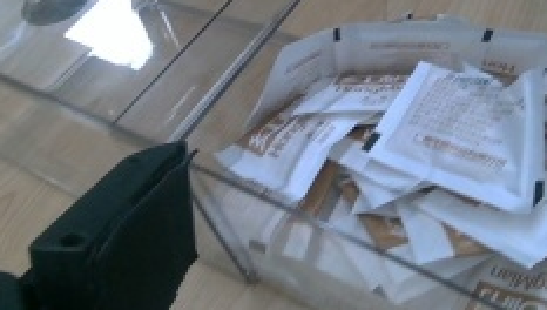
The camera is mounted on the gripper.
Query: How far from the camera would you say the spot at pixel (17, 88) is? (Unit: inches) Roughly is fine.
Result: Around 7 inches.
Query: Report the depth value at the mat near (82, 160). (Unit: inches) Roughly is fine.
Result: I don't see the mat anywhere in the frame.
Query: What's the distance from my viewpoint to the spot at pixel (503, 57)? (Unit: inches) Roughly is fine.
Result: 9 inches or so.
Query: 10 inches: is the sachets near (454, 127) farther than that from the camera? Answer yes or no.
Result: No
